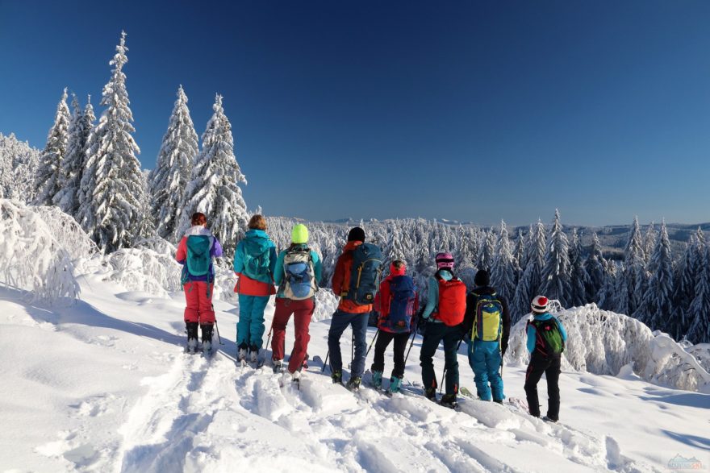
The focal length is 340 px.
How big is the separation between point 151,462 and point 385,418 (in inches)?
90.6

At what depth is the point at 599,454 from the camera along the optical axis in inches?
151

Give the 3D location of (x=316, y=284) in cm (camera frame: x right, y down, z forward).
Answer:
(-54, 67, 472)

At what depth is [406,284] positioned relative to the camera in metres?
4.80

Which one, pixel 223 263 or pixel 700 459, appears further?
pixel 223 263

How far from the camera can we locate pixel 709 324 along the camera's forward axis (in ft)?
83.8

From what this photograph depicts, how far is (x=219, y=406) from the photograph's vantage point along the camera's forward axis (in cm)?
339

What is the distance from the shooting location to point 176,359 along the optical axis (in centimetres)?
446

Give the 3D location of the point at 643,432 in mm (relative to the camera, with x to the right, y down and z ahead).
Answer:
(4324, 2939, 5039)

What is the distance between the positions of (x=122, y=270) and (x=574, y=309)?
1426 cm

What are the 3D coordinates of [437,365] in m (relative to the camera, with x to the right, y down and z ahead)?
(1.78, 2.78, 7.23)

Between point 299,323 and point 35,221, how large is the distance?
427 centimetres

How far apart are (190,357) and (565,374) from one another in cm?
898

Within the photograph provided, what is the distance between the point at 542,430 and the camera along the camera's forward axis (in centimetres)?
418

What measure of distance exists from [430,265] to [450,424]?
5040 centimetres

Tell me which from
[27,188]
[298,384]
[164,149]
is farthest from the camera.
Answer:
[27,188]

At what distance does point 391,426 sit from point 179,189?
21.2 m

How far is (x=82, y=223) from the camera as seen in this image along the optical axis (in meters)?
18.7

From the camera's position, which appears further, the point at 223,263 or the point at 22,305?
the point at 223,263

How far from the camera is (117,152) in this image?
19156mm

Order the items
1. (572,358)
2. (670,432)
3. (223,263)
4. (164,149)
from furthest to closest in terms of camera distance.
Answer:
1. (164,149)
2. (223,263)
3. (572,358)
4. (670,432)

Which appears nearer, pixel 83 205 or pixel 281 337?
pixel 281 337

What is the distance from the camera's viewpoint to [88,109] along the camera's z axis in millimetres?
21109
